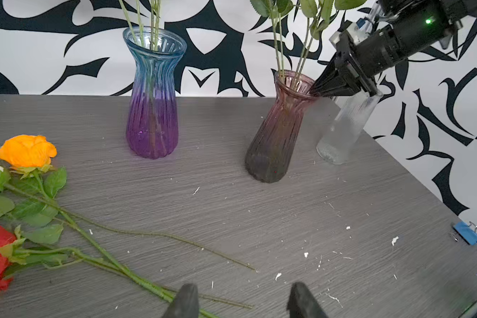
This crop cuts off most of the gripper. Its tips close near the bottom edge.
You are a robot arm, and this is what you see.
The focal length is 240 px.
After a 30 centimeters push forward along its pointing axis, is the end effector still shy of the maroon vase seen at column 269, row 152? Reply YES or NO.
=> YES.
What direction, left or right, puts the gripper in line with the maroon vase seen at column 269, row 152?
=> Right.
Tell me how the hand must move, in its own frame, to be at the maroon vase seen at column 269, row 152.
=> Right: 6.5 centimeters, down: 12.8 centimeters, forward: 40.7 centimeters.
